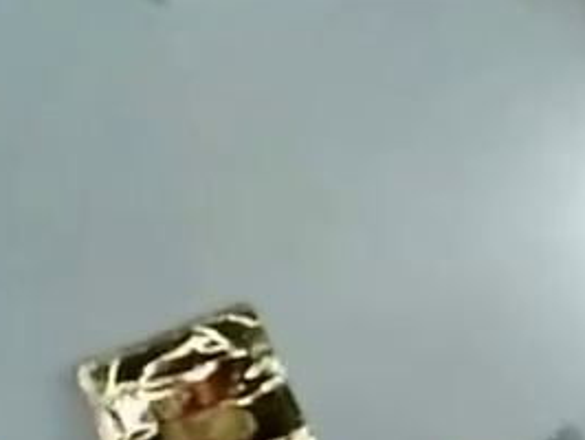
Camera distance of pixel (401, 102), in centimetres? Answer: ~24.5 centimetres
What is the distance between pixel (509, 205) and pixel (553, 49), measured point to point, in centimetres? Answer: ~24.1 centimetres
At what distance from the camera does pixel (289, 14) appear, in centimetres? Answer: ~28.2 centimetres
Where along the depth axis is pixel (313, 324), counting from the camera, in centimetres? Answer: ~16.0 centimetres
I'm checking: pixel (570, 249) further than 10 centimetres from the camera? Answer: yep
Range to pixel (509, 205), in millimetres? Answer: ~216 millimetres
